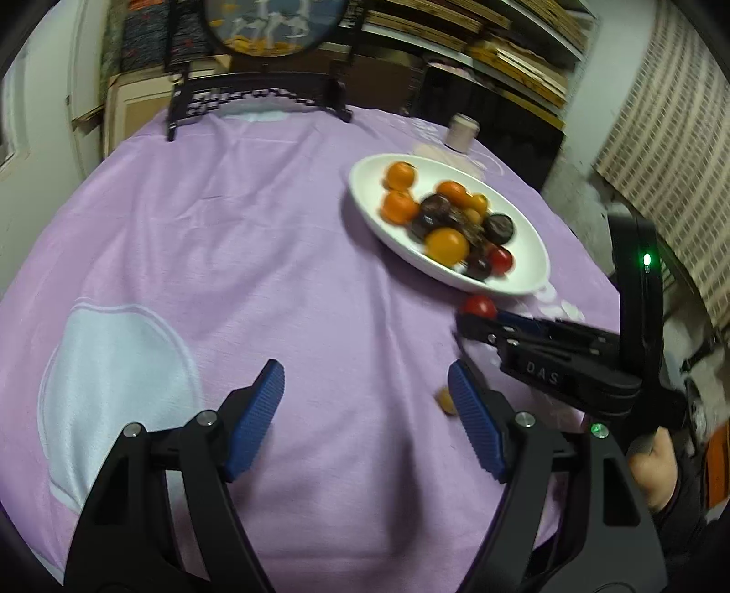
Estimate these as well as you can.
how far away is the spot at pixel x=466, y=221 from the camera in this shot
Measure in cm. -> 27.3 centimeters
What's the z-distance of the spot at pixel x=388, y=301 from the camera, in cm? -> 21.8 centimeters
Estimate, in the real 3D scene, the distance from the spot at pixel x=400, y=202 to the spot at pixel x=537, y=412. Measure in cm. -> 23.5 centimeters
The spot at pixel x=540, y=300 or the spot at pixel x=537, y=412, which one's closer? -> the spot at pixel x=537, y=412
please estimate depth for the spot at pixel x=400, y=202
Measure in cm. -> 27.2 centimeters
Of the two, the spot at pixel x=320, y=176 and the spot at pixel x=160, y=246, which is closest to the camera? -> the spot at pixel x=160, y=246
Determine the distance from the spot at pixel x=540, y=300 to the spot at pixel x=466, y=221. Measure in cm. -> 13.2 centimeters
